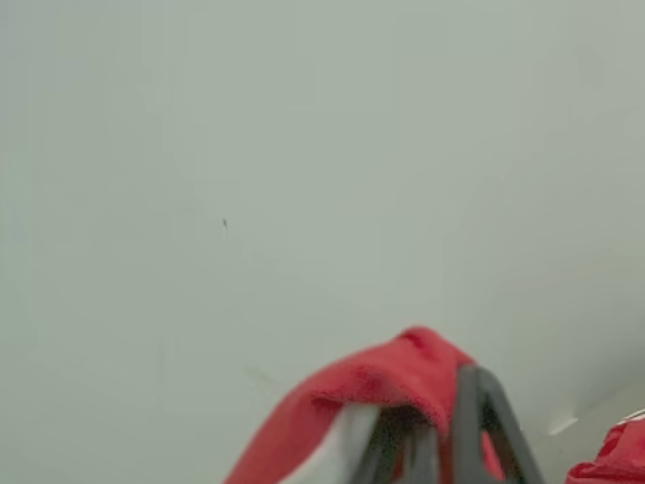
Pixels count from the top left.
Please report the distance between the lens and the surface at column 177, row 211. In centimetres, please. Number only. 68.1
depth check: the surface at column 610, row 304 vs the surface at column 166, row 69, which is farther surface at column 610, row 304
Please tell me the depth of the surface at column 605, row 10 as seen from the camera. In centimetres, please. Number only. 107.6
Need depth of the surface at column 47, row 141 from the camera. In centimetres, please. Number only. 60.7
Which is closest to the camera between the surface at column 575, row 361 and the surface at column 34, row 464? surface at column 34, row 464
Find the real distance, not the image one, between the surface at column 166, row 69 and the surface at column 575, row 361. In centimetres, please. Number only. 81.6
